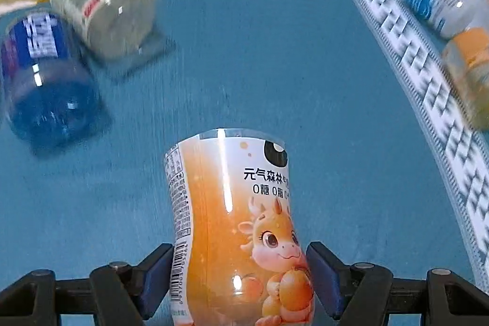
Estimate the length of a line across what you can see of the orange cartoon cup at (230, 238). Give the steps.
Physical size ≈ 4.7 cm
Endpoints: (175, 241), (297, 236)
Apparent size = sqrt((297 - 175)^2 + (241 - 236)^2) = 122 px
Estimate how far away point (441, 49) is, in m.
0.319
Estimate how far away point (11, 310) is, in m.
0.075
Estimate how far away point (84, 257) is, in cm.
19.8
